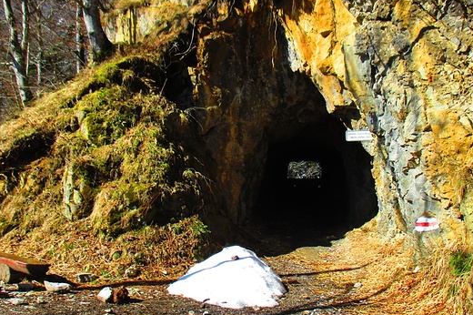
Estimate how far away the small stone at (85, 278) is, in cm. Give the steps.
Opposite edges: (75, 278), (98, 277)
True size ≈ 27.7 cm
Apparent size = sqrt((98 - 75)^2 + (278 - 277)^2) = 23 px
Focal length ≈ 410 px
Depth = focal length * true size / apparent size = 410 * 27.7 / 23 = 493.8 cm
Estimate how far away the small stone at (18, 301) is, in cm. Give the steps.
Opposite edges: (8, 301), (27, 301)
True size ≈ 17.8 cm
Apparent size = 27 - 8 = 19 px
Depth = focal length * true size / apparent size = 410 * 17.8 / 19 = 384.1 cm
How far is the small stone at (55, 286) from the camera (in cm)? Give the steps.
Opposite edges: (44, 285), (71, 288)
True size ≈ 29.8 cm
Apparent size = sqrt((71 - 44)^2 + (288 - 285)^2) = 27 px
Depth = focal length * true size / apparent size = 410 * 29.8 / 27 = 452.5 cm
